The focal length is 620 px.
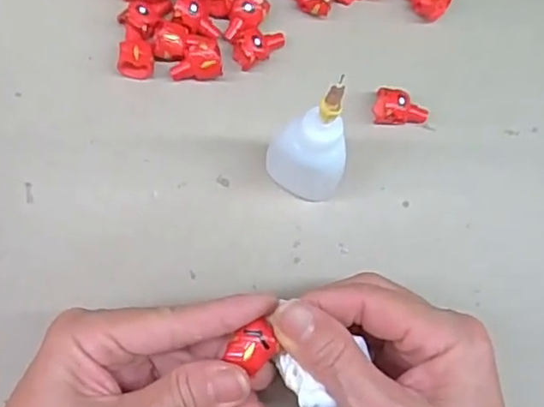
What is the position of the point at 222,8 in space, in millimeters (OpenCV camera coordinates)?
(-25, -95, 310)

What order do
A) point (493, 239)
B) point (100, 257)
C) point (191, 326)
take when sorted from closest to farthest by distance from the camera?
point (191, 326) < point (100, 257) < point (493, 239)

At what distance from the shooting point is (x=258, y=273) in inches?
11.56

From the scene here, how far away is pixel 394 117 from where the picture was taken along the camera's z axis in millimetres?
309

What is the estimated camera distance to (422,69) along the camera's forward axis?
1.075 ft

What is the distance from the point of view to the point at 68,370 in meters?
0.222

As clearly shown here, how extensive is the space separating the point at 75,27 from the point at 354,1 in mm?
142

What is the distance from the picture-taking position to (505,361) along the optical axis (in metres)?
0.303

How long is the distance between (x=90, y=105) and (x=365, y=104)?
0.137 m

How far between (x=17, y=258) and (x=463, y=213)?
0.216 metres

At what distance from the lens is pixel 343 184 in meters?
0.309

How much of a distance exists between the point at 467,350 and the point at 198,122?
0.534ft

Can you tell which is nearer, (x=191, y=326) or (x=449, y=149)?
(x=191, y=326)

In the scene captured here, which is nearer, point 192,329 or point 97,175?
point 192,329

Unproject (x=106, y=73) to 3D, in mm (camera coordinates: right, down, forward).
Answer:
(-81, -63, 303)

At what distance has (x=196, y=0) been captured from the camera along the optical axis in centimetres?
30.3

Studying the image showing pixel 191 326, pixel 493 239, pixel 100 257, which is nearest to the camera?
pixel 191 326

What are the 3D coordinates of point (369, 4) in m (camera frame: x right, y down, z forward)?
(0.050, -0.103, 0.330)

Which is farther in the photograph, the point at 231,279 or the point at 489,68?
the point at 489,68

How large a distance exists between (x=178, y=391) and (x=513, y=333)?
0.566 ft

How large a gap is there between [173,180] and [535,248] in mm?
184

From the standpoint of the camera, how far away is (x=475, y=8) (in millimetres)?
337

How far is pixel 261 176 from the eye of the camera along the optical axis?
0.304m
